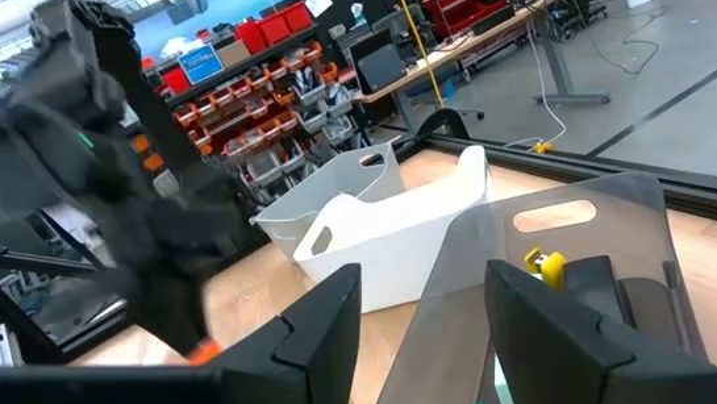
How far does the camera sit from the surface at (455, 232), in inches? 12.3 in
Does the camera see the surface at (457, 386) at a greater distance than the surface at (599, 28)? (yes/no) No
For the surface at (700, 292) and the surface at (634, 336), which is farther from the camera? The surface at (700, 292)
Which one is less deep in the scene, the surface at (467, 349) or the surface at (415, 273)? The surface at (467, 349)
